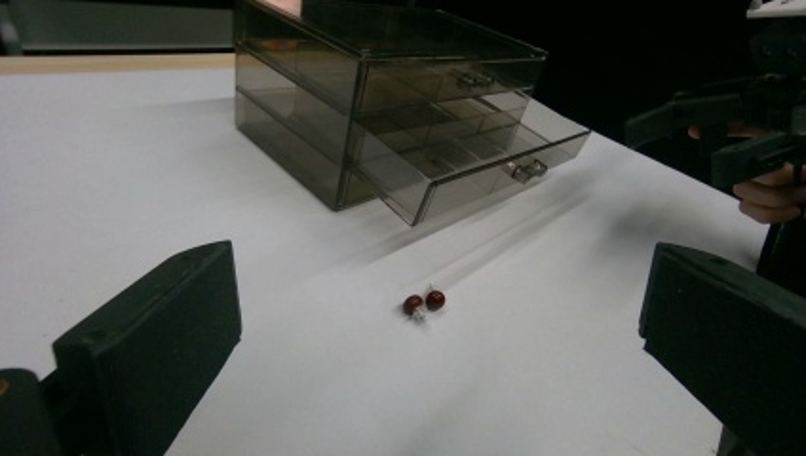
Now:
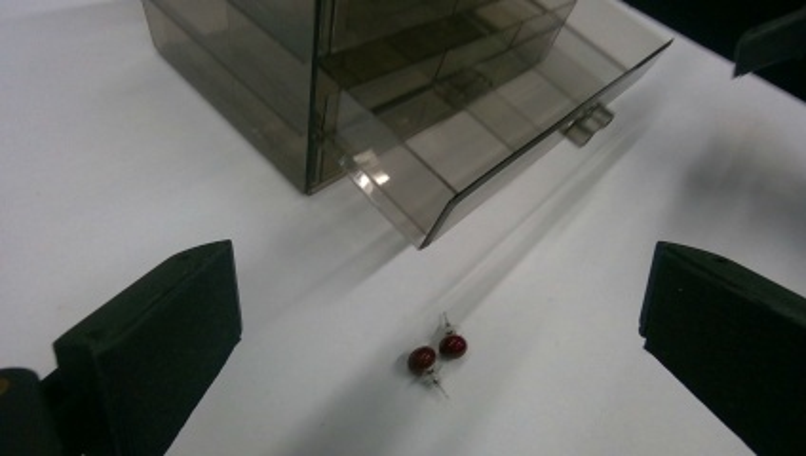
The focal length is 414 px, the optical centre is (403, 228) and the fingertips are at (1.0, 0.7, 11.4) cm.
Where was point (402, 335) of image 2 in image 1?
[398, 294]
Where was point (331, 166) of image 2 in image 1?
[356, 192]
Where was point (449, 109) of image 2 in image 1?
[439, 170]
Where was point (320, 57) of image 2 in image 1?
[354, 114]
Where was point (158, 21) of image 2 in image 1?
[242, 109]
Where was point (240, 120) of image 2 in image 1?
[291, 167]
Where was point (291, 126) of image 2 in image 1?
[330, 158]
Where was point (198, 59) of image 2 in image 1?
[268, 129]
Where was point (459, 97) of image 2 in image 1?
[445, 163]
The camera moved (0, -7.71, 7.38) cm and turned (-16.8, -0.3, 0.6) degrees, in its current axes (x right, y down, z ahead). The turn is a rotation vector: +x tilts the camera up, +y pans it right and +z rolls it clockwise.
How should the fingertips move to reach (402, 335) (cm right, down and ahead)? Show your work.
Same point in image 1: (398, 294)
Lens distortion: small
With the camera's turn undone = (398, 294) rotated by (16.8, 0.3, -0.6) degrees = (400, 172)
Parallax in y = 172 − 335 = -163 px
Pixels from centre = 172 − 228 = -56 px
Depth = (focal length × move down − pixels from centre × move ahead) / parallax = (414 × (-7.71) − (-56) × 7.38) / (-163) = (-3191.94 − (-413.28)) / (-163) = -2778.66 / (-163) = 17.0 cm
Right of the camera = (x − centre x) × depth / focal length = (402 − 403) × 17.0 / 414 = 0.0 cm
Down from the camera = (y − centre y) × depth / focal length = (335 − 228) × 17.0 / 414 = 4.4 cm
From the fingertips = (right, down, depth) − fingertips = (0.0, 4.4, 17.0) − (1.0, 0.7, 11.4) = (-1.0, 3.7, 5.6) cm
Would closing now pinch that exact spot? no
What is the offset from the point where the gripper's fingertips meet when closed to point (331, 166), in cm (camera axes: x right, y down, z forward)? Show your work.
Same point in image 1: (356, 192)
Lens distortion: small
With the camera's turn undone = (356, 192) rotated by (16.8, 0.3, -0.6) degrees = (354, 63)
Parallax in y = 63 − 166 = -103 px
Pixels from centre = 63 − 228 = -165 px
Depth = (focal length × move down − pixels from centre × move ahead) / parallax = (414 × (-7.71) − (-165) × 7.38) / (-103) = (-3191.94 − (-1217.7)) / (-103) = -1974.24 / (-103) = 19.2 cm
Right of the camera = (x − centre x) × depth / focal length = (331 − 403) × 19.2 / 414 = -3.3 cm
Down from the camera = (y − centre y) × depth / focal length = (166 − 228) × 19.2 / 414 = -2.9 cm
From the fingertips = (right, down, depth) − fingertips = (-3.3, -2.9, 19.2) − (1.0, 0.7, 11.4) = (-4.3, -3.6, 7.8) cm
Would closing now pinch that exact spot? no
